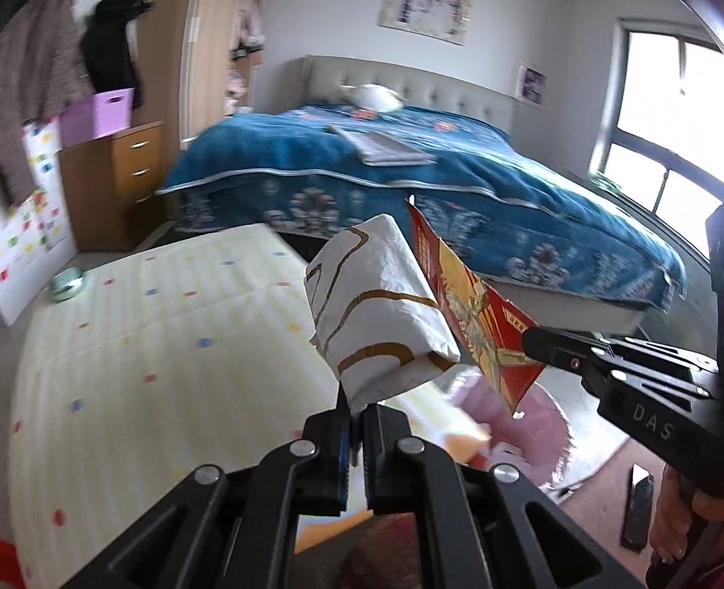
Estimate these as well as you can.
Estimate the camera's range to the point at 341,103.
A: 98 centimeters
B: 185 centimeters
B
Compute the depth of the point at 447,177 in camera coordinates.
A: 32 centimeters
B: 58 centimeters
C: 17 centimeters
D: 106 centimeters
B
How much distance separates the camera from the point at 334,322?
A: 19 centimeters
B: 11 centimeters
B
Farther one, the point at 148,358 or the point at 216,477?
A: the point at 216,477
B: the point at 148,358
B
